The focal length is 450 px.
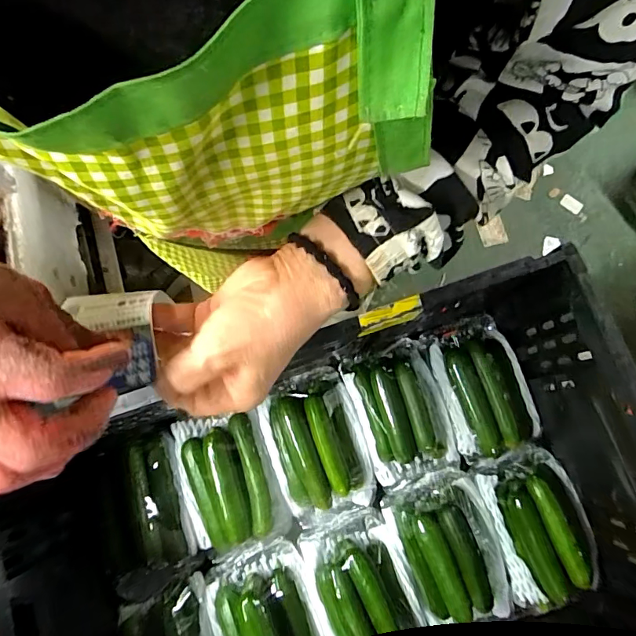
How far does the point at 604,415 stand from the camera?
0.444 m

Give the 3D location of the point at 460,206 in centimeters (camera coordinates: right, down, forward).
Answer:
(8.4, -6.6, 26.8)

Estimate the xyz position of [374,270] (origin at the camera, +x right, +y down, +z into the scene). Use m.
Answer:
(0.034, -0.028, 0.271)

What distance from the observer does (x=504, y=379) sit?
55.5cm

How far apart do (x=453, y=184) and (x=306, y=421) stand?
0.359 m

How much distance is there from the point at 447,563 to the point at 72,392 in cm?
45.5

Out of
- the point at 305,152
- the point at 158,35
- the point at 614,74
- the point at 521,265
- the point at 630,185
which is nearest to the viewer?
the point at 158,35

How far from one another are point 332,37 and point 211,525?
1.740 ft

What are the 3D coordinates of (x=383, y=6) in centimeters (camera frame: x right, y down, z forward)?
(1.9, -9.0, 13.1)

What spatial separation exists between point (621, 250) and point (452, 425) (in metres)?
1.044

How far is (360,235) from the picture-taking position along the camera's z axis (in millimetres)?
266

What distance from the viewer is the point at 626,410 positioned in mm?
407

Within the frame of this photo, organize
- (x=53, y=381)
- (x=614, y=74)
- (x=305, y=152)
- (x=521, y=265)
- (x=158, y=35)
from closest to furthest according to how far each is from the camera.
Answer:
(x=158, y=35), (x=305, y=152), (x=53, y=381), (x=614, y=74), (x=521, y=265)

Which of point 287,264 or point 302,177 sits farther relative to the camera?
point 287,264

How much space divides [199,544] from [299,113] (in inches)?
20.70

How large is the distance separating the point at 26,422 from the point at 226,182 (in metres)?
0.143

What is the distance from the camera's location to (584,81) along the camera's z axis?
0.241 metres

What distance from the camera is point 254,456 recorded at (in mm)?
544

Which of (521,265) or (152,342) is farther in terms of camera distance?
(521,265)

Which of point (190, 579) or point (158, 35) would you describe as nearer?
point (158, 35)

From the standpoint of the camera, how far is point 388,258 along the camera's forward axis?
0.881 feet

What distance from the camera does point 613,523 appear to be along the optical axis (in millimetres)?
495

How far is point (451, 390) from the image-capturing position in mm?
564
